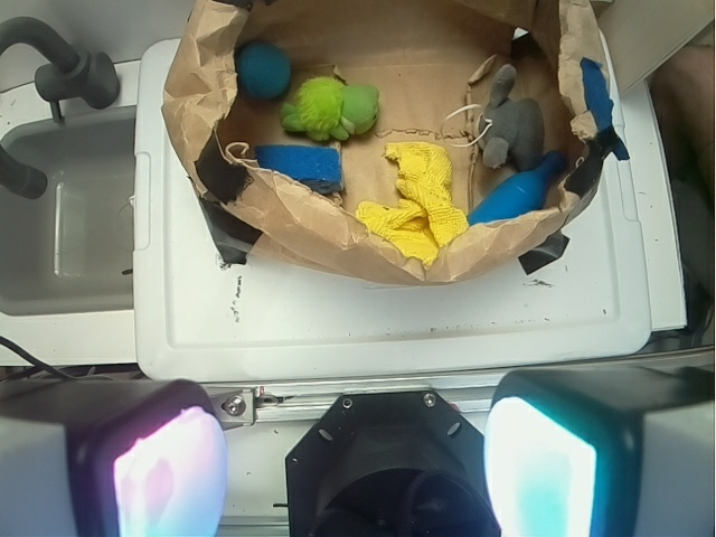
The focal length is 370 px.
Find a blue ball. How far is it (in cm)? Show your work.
Location: (263, 69)
Edge pixels: (262, 41), (262, 99)
Span in the image = 99 − 41 = 58 px
Actual span ≈ 4.2 cm
Distance = focal length × actual span ÷ span in the image = 370 × 4.2 ÷ 58 = 26.8 cm
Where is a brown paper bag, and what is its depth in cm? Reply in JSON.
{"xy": [326, 229], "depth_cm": 16.8}
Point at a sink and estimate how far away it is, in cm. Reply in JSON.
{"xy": [62, 224], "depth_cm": 39.6}
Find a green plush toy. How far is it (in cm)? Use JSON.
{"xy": [330, 109], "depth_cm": 26.2}
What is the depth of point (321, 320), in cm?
28.6
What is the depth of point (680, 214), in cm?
29.8
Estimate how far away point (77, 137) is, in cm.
35.2
